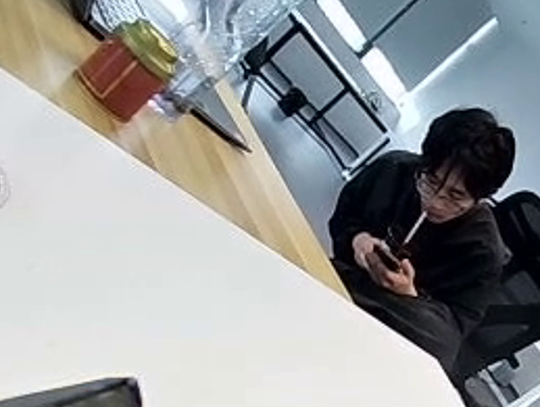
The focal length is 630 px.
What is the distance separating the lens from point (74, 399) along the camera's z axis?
79mm

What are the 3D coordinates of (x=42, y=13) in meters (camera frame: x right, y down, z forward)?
(-0.185, -0.153, 0.633)

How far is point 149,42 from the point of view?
1.970 ft

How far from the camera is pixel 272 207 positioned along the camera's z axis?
2.606 feet

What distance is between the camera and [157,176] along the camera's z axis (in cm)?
53.7

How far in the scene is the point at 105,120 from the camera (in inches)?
22.82

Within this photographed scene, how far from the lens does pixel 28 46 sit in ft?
1.83

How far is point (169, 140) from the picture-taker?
67.3cm

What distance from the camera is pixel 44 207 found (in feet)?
1.23

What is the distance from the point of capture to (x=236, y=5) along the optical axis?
71.7 centimetres

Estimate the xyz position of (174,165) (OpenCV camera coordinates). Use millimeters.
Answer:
(-84, -31, 625)
